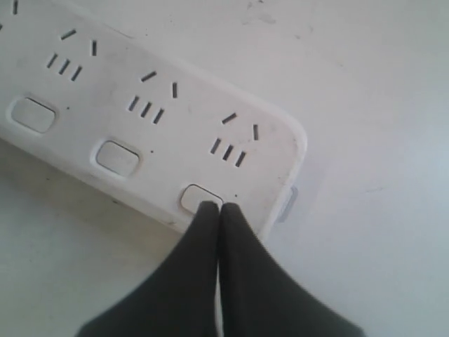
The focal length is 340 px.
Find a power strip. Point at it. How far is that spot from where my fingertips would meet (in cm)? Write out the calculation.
Where the fingertips would meet: pixel (222, 245), depth ≈ 12.0 cm
Power strip: pixel (145, 128), depth ≈ 15.3 cm
Ahead = object depth − fingertip depth = 15.3 − 12.0 = 3.3 cm
Right of the fingertips ≈ -3.4 cm
Down from the fingertips ≈ -4.3 cm
Straight-line distance = √(ahead² + right² + down²) = √(3.3² + (-3.4)² + (-4.3)²) = 6.4 cm
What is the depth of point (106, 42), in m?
0.160
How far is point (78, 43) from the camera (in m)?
0.159
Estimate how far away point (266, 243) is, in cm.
17.0
